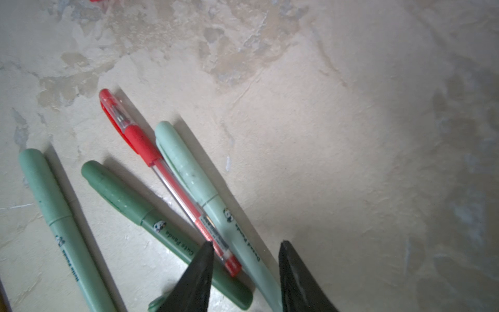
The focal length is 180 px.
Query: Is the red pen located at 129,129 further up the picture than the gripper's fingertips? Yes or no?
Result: Yes.
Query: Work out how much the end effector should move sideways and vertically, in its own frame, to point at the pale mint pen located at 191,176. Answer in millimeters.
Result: Left 33 mm, up 27 mm.
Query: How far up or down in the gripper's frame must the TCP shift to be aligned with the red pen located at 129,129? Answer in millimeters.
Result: Up 47 mm.
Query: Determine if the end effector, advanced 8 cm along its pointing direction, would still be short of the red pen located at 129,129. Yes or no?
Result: No.
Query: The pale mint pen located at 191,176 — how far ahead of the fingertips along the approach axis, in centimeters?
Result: 3.1 cm.
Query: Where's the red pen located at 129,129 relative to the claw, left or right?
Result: Left.
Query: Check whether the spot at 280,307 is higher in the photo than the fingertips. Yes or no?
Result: No.
